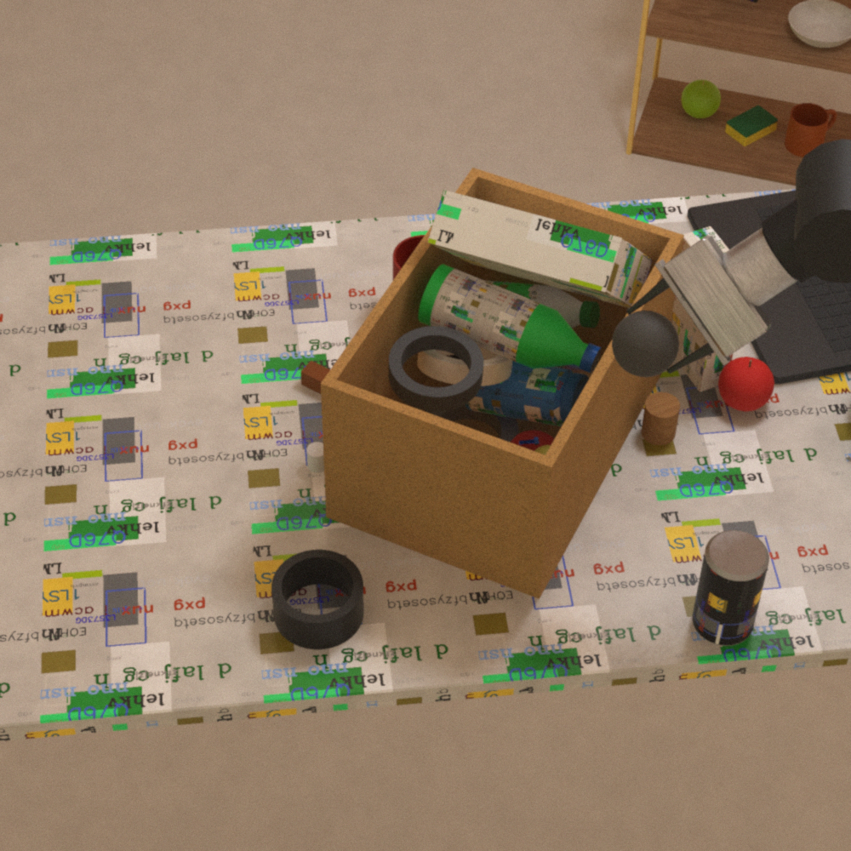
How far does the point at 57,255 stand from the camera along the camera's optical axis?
2434 mm

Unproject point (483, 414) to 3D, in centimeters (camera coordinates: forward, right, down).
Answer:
(224.1, 6.8, -1.2)

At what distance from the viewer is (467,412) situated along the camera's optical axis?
2.245 metres

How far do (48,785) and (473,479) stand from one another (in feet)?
3.913

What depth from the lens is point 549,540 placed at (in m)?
2.030

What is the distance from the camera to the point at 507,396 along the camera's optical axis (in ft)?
7.098

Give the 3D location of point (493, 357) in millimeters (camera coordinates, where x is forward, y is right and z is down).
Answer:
(2175, 77, -77)

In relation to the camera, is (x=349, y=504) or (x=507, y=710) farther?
(x=507, y=710)

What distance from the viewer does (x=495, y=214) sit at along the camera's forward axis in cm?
206.2

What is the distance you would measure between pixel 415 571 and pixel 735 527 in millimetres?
364

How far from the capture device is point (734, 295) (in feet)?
6.117

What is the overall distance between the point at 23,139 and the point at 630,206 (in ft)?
5.802

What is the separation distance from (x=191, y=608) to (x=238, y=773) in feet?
2.949

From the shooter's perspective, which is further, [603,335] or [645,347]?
[603,335]

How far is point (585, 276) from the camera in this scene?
2.028 m

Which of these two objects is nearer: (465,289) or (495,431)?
(465,289)

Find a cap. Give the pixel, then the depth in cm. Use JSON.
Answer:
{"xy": [316, 457], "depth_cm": 217.9}

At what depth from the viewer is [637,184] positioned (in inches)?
150.14

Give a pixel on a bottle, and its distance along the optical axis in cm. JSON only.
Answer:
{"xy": [503, 322], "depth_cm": 209.0}
